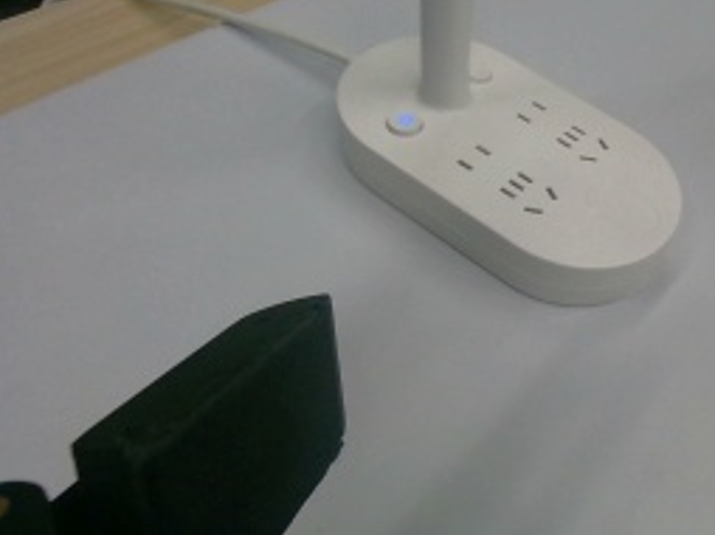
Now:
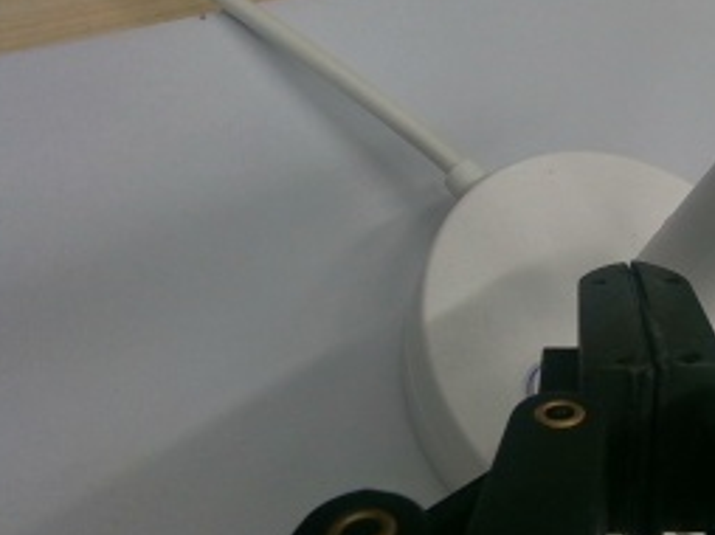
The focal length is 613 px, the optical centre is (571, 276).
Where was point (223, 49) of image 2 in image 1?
[227, 38]
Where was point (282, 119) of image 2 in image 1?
[264, 63]
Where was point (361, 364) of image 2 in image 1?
[323, 152]
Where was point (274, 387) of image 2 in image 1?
[284, 164]
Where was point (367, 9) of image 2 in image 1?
[297, 5]
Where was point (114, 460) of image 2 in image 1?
[223, 194]
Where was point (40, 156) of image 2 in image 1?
[160, 96]
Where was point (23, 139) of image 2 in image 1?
[151, 91]
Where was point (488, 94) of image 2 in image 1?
[371, 32]
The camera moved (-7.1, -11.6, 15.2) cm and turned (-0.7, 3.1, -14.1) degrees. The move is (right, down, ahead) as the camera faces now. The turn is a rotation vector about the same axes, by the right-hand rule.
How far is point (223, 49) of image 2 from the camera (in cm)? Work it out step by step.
In image 1: (227, 38)
Lens distortion: small
Without the rotation = (227, 38) rotated by (0.7, -3.1, 14.1) degrees = (253, -62)
Parallax in y = -62 - 49 = -111 px
Pixels from centre = -62 - 276 = -338 px
Depth = (focal length * move down - pixels from centre * move ahead) / parallax = (613 * (-11.6) - (-338) * 15.2) / (-111) = (-7110.8 - (-5137.6)) / (-111) = -1973.2 / (-111) = 17.8 cm
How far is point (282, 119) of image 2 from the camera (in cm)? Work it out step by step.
In image 1: (264, 63)
Lens distortion: small
Without the rotation = (264, 63) rotated by (0.7, -3.1, 14.1) degrees = (285, -26)
Parallax in y = -26 - 119 = -145 px
Pixels from centre = -26 - 276 = -302 px
Depth = (focal length * move down - pixels from centre * move ahead) / parallax = (613 * (-11.6) - (-302) * 15.2) / (-145) = (-7110.8 - (-4590.4)) / (-145) = -2520.4 / (-145) = 17.4 cm
